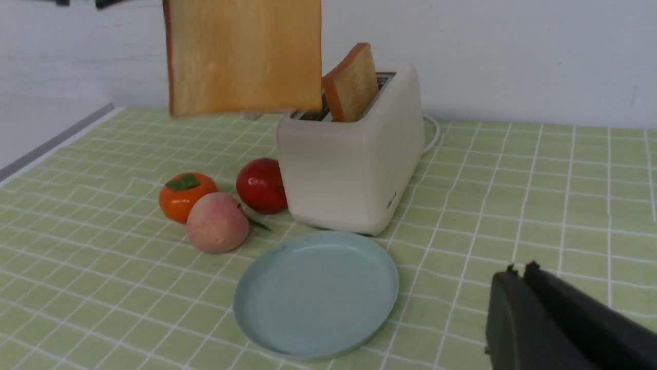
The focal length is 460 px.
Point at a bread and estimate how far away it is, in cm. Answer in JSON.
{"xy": [243, 42], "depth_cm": 31.6}
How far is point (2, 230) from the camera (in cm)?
77.5
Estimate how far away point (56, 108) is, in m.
1.26
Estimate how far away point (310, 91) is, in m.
0.35
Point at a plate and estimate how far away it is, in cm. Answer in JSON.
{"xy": [315, 293], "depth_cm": 53.3}
